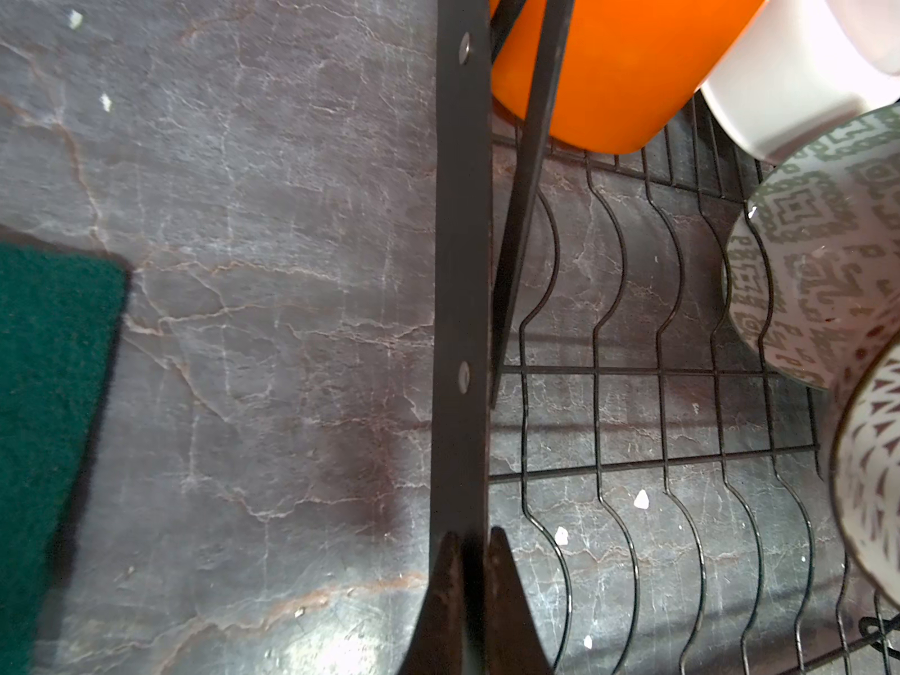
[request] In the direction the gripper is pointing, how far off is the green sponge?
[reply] about 41 mm
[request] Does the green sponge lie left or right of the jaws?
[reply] left
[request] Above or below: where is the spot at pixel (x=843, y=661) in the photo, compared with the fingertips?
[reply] below
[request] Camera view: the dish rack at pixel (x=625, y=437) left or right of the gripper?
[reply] right
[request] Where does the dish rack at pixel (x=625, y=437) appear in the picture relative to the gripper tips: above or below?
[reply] above
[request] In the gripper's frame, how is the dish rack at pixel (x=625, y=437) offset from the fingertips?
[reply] 77 mm right, 38 mm down, 84 mm forward
